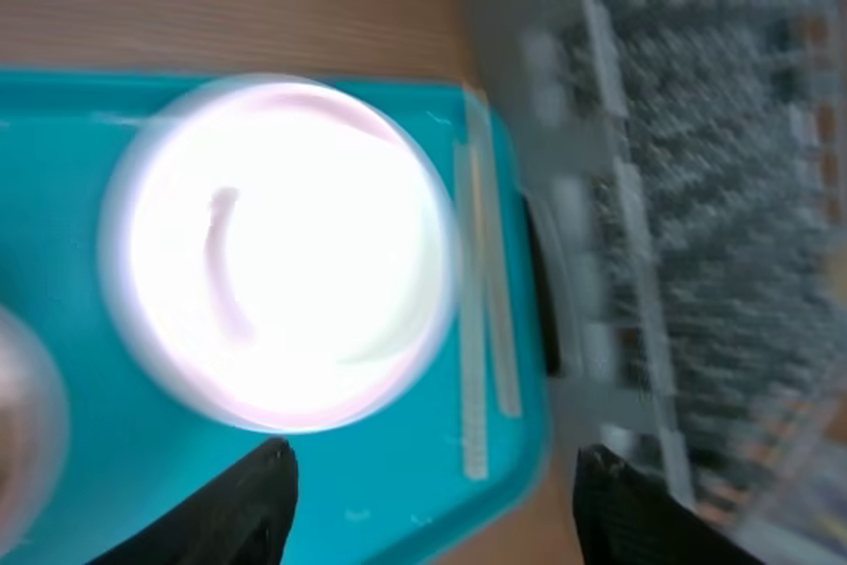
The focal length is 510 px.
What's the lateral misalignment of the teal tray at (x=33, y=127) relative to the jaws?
left: 17.4 cm
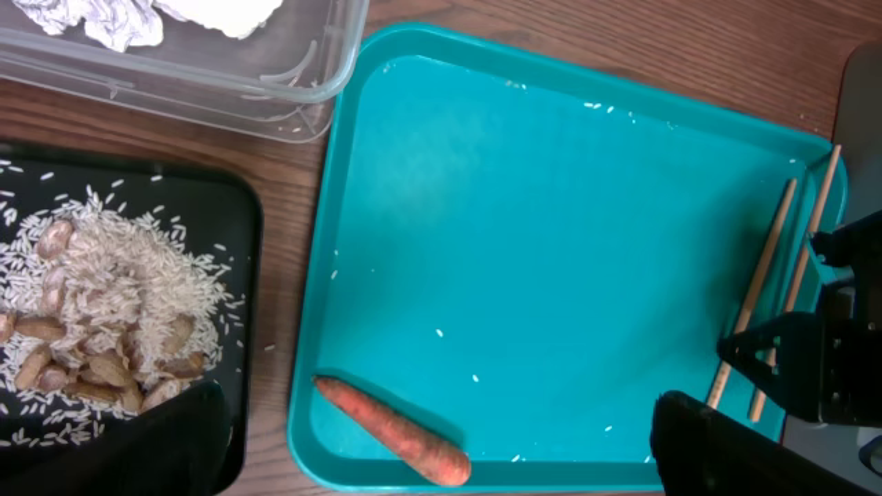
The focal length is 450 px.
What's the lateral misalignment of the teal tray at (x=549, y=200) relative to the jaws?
right: 7.5 cm
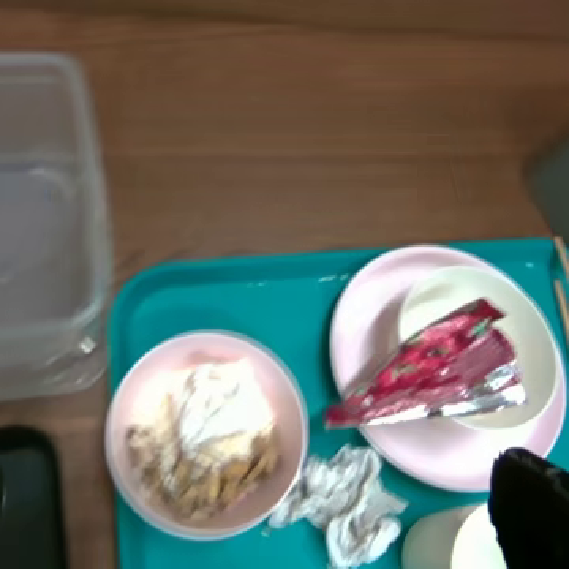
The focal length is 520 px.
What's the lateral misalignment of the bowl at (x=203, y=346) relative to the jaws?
left: 3.0 cm
